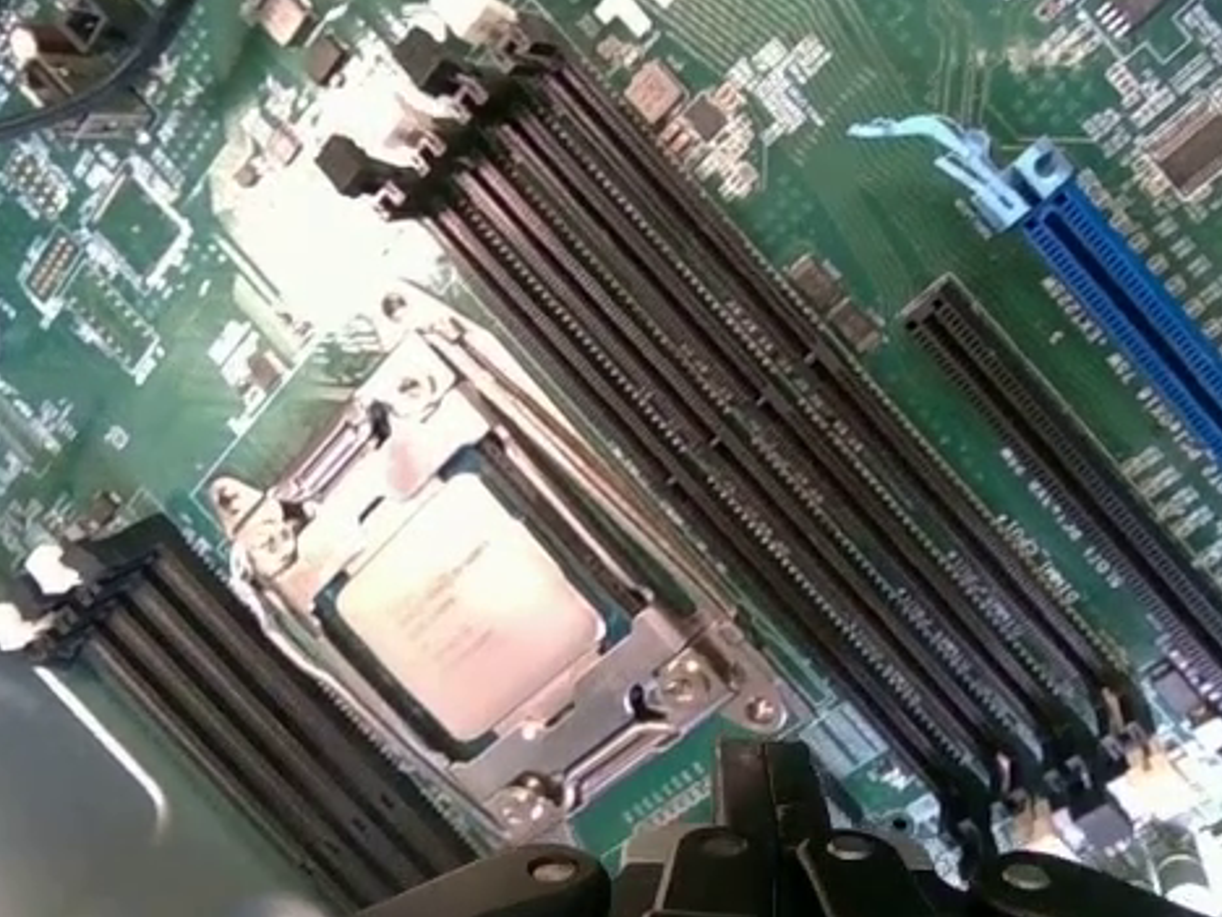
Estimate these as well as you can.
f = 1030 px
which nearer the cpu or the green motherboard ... the green motherboard
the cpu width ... 39 mm
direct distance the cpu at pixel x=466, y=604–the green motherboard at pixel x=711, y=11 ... 106 mm
